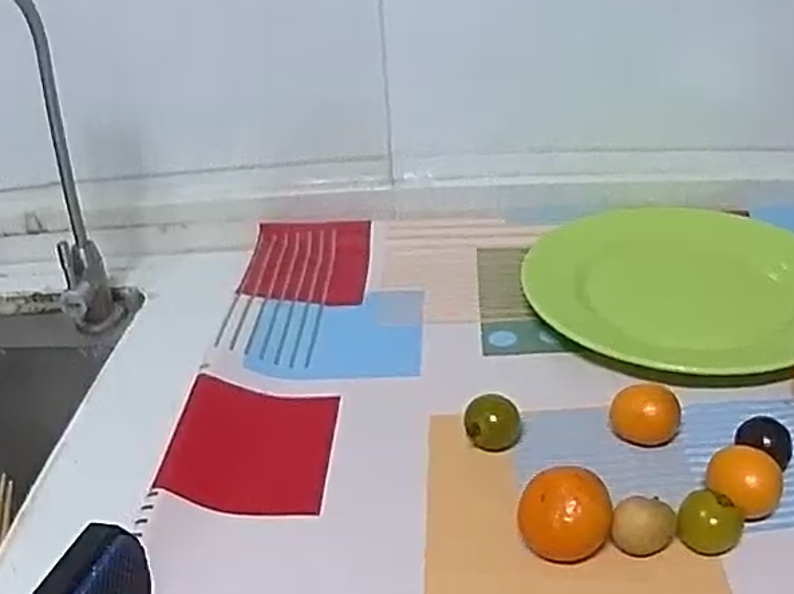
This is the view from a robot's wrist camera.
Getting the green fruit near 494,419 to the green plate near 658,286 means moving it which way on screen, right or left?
right
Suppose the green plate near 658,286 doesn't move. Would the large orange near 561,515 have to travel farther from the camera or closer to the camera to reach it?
farther
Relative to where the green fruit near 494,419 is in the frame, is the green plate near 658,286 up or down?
up
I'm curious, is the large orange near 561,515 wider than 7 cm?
no
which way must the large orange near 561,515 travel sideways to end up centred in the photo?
left
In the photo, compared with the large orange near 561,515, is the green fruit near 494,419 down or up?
up
